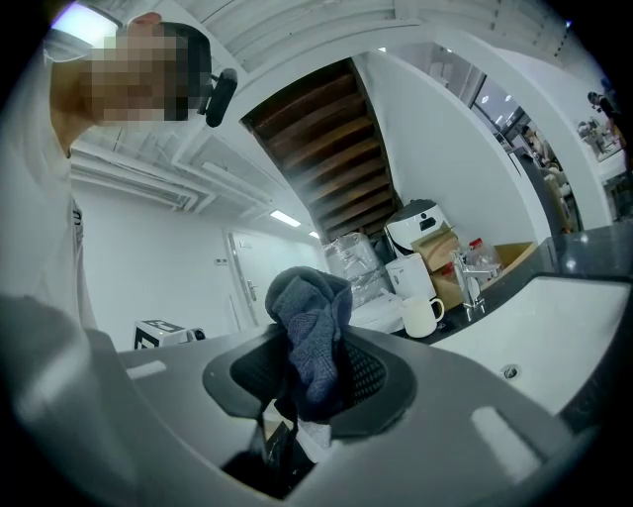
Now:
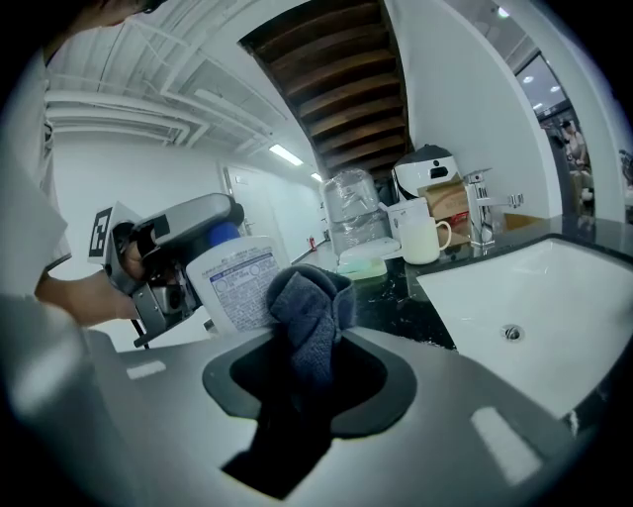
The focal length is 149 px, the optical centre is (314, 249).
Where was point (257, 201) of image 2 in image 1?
[261, 264]
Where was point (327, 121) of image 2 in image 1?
[321, 189]
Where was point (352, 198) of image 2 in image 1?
[352, 260]
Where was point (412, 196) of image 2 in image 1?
[407, 251]
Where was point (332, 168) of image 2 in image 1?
[329, 230]
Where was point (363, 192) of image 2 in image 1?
[361, 253]
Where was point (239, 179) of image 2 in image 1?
[243, 243]
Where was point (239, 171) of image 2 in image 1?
[243, 236]
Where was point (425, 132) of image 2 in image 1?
[409, 185]
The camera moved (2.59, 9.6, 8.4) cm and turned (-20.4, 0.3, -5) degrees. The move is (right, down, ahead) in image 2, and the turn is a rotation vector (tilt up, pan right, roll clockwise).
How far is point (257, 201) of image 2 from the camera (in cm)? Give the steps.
Match in image 1: (261, 264)
Lens distortion: small
Without the rotation = (261, 264) rotated by (20.4, -0.3, 5) degrees = (260, 205)
Parallax in y = 205 − 201 = 4 px, too small to triangulate
Depth by eye ≈ 246.5 cm
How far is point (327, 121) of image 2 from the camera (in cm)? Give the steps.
Match in image 1: (321, 189)
Lens distortion: too large to triangulate
Depth by eye ≈ 144.9 cm
